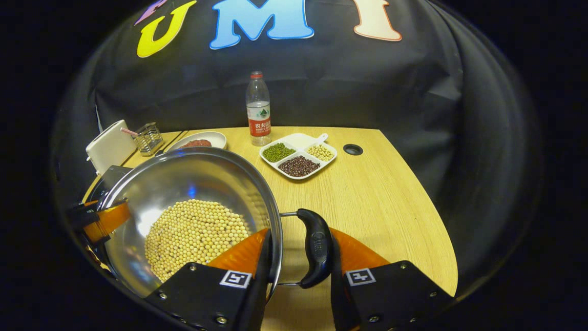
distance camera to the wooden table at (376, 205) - 10.7 inches.
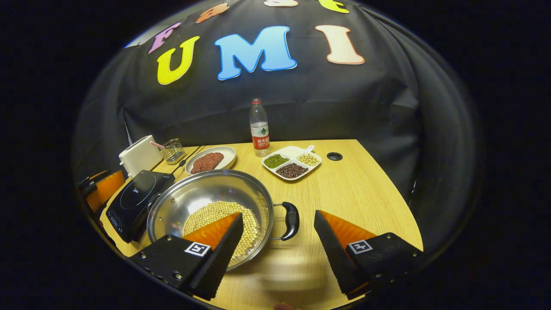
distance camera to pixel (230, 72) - 18.3 inches.
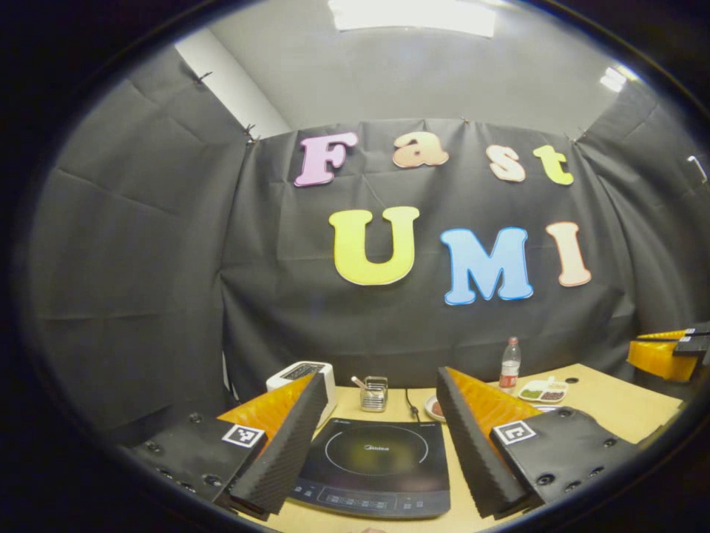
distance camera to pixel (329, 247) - 35.8 inches.
